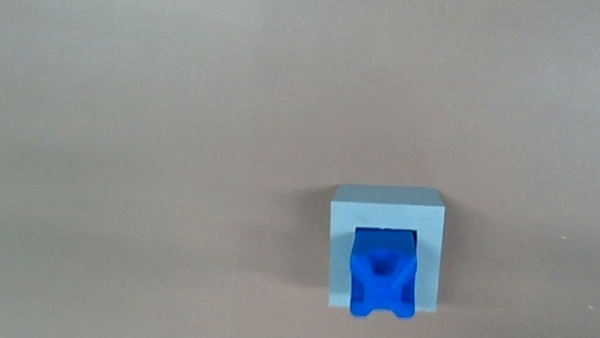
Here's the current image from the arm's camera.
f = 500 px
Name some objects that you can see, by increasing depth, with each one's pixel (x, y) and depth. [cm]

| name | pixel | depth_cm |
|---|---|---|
| blue plastic part | [383, 262] | 36.2 |
| light blue block | [421, 210] | 39.2 |

